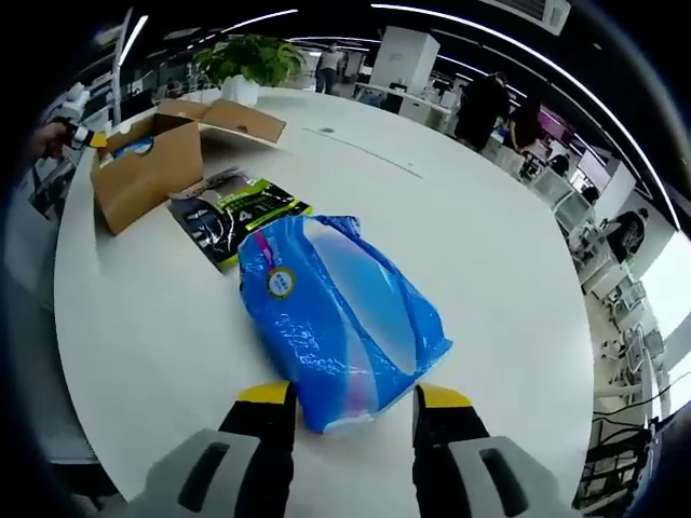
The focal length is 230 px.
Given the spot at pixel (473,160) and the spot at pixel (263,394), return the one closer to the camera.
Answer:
the spot at pixel (263,394)
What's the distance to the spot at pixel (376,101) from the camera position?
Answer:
330.5 centimetres
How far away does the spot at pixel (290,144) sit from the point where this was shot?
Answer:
36.1 centimetres
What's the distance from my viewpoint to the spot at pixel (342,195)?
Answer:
27.7 centimetres
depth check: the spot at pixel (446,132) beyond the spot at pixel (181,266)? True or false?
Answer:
true
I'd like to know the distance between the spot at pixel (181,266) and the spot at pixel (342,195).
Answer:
20.4 centimetres
